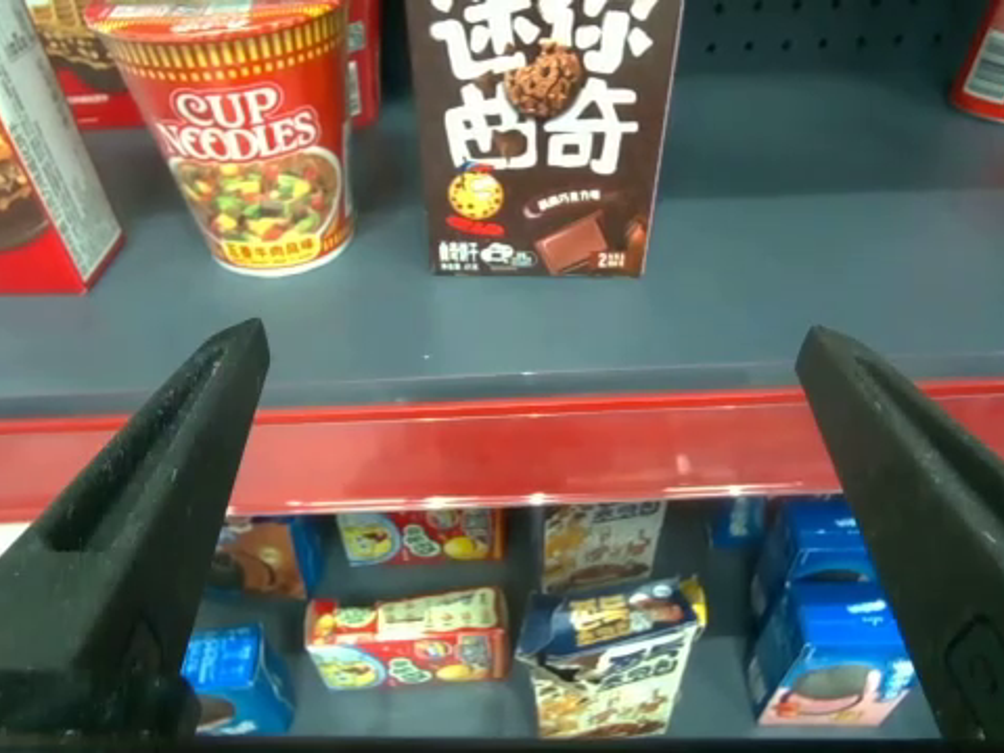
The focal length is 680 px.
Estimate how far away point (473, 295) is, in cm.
27.1
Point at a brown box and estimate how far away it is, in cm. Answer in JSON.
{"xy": [540, 126], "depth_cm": 23.7}
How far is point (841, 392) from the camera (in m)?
0.109
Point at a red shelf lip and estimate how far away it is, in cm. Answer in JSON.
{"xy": [480, 452], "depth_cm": 23.7}
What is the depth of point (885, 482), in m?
0.096
